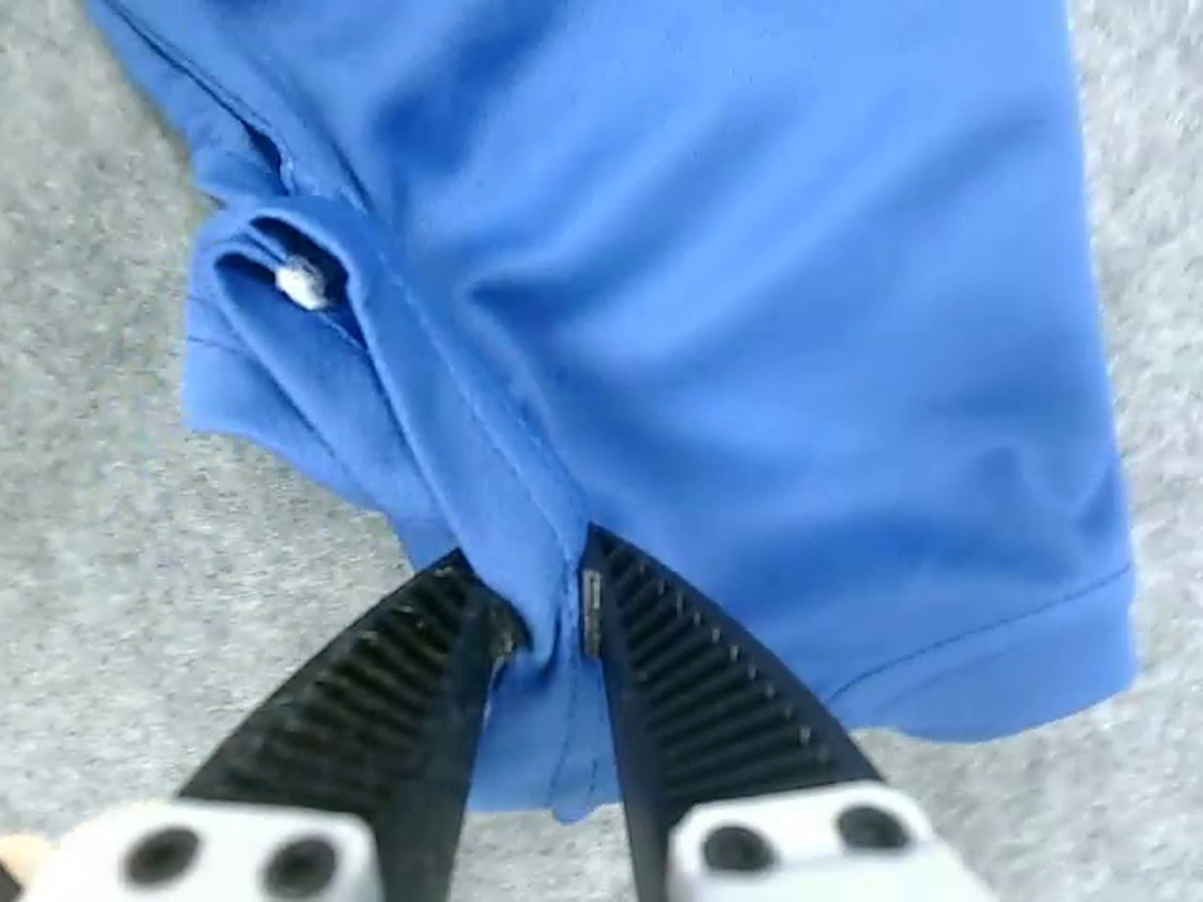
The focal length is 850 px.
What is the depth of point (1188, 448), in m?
0.19
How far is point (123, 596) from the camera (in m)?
0.18
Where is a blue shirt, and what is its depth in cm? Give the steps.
Location: (717, 280)
Endpoints: (194, 425), (1097, 316)
Size in pixels = √((1097 - 194)² + (425 - 316)²) = 910 px
True size ≈ 15.7 cm
Distance = focal length × true size / size in pixels = 850 × 15.7 / 910 = 14.7 cm
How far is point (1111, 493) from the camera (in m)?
0.16
